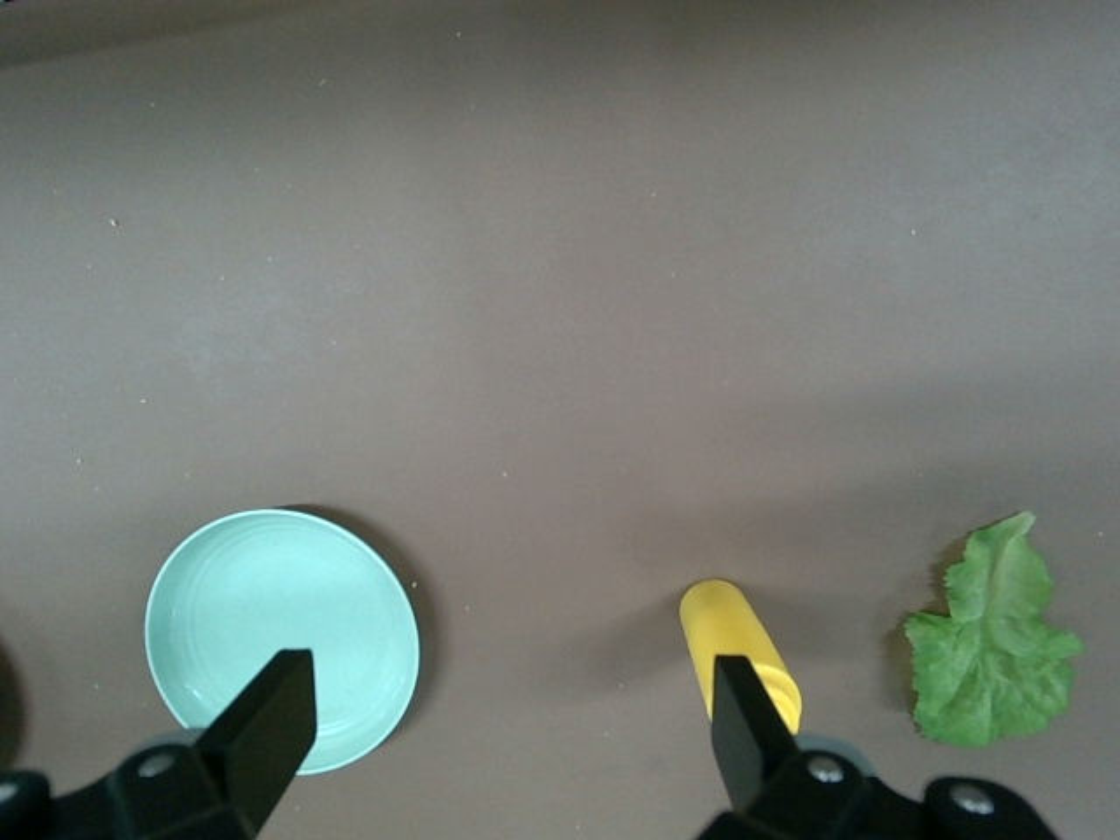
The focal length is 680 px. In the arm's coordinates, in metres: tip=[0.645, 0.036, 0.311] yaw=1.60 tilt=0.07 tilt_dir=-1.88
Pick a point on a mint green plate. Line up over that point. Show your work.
Mint green plate: at (263, 581)
Going straight down, the gripper lands at: (574, 466)
Error right in the image ≈ -0.228 m
Error up in the image ≈ -0.082 m
Image right, in the arm's axes = (cos(yaw), sin(yaw)) = (cos(1.60), sin(1.60)) = (-0.029, 1.000)
Image up, in the arm's axes = (-sin(yaw), cos(yaw)) = (-1.000, -0.029)
Move = error right × image right + error up × image up = -0.228 × (-0.029, 1.000) + (-0.082) × (-1.000, -0.029) = (0.089, -0.226) m
Goal = tip + move = (0.645, 0.036) + (0.089, -0.226) = (0.734, -0.190) m
Distance to move = √(0.089² + (-0.226)²) = 0.243 m
Lined up before moving (within 0.02 m)? 0.243 ≥ 0.02, so no
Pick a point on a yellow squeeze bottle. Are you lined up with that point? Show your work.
Yellow squeeze bottle: at (721, 622)
Going straight down, the gripper lands at: (574, 466)
Error right in the image ≈ 0.091 m
Error up in the image ≈ -0.086 m
Image right, in the arm's axes = (cos(yaw), sin(yaw)) = (cos(1.60), sin(1.60)) = (-0.029, 1.000)
Image up, in the arm's axes = (-sin(yaw), cos(yaw)) = (-1.000, -0.029)
Move = error right × image right + error up × image up = 0.091 × (-0.029, 1.000) + (-0.086) × (-1.000, -0.029) = (0.083, 0.093) m
Goal = tip + move = (0.645, 0.036) + (0.083, 0.093) = (0.728, 0.129) m
Distance to move = √(0.083² + 0.093²) = 0.125 m
Lined up (within 0.02 m)? 0.125 ≥ 0.02, so no
